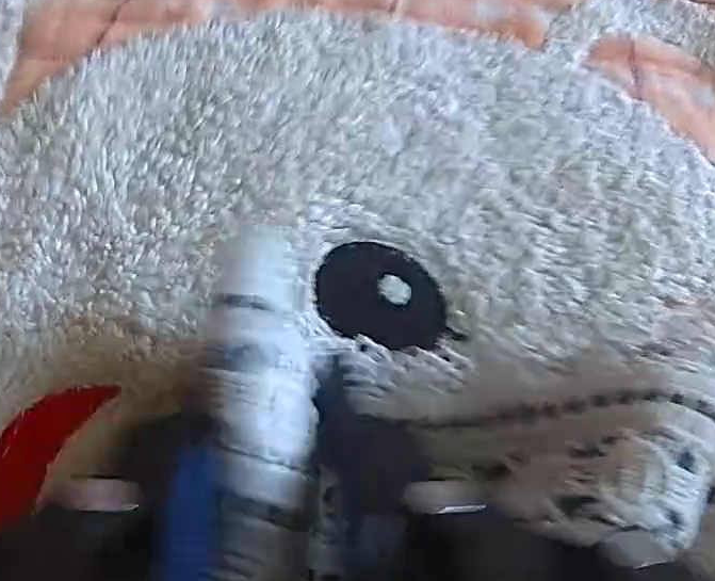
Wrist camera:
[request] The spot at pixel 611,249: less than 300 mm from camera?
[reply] Yep.
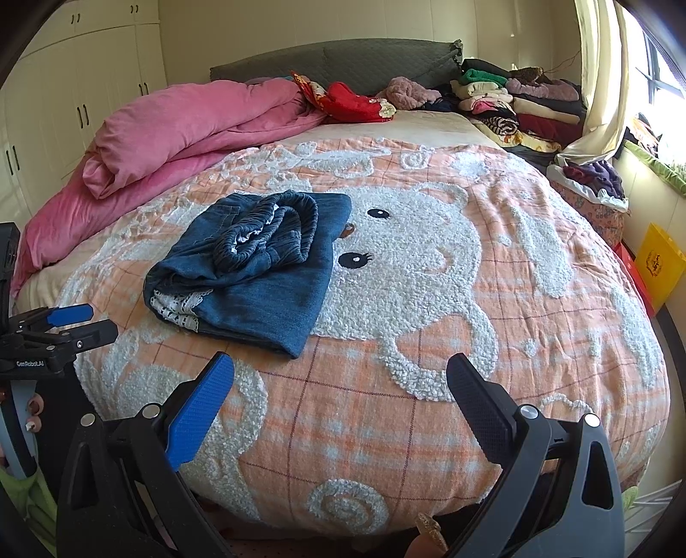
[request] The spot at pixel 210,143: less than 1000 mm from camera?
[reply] Yep.
